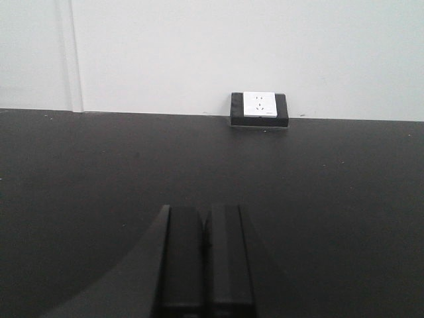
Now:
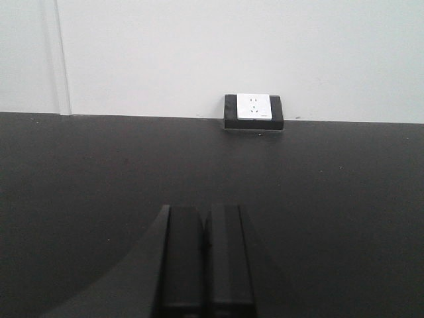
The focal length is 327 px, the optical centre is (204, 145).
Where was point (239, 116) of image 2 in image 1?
[245, 114]
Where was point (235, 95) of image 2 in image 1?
[241, 93]
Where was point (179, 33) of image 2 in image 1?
[187, 33]
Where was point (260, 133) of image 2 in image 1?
[265, 130]
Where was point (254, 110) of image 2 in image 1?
[260, 107]
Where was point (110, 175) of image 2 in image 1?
[122, 169]
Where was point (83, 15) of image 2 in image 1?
[95, 16]
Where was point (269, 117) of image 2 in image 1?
[275, 114]
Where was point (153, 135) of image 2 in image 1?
[162, 131]
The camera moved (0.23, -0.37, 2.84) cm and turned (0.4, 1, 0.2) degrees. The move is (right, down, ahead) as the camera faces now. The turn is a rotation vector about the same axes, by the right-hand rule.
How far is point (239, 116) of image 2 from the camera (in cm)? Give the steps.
In image 1: (245, 114)
Lens distortion: small
Without the rotation = (245, 114) rotated by (-0.4, -1, -0.2) degrees = (239, 116)
Disparity in x = 239 − 239 = 0 px, too small to triangulate
Depth by eye ≈ 79.9 cm
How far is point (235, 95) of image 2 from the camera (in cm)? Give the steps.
In image 1: (241, 93)
Lens distortion: small
Without the rotation = (241, 93) rotated by (-0.4, -1, -0.2) degrees = (235, 95)
Disparity in x = 235 − 235 = 0 px, too small to triangulate
Depth by eye ≈ 84.5 cm
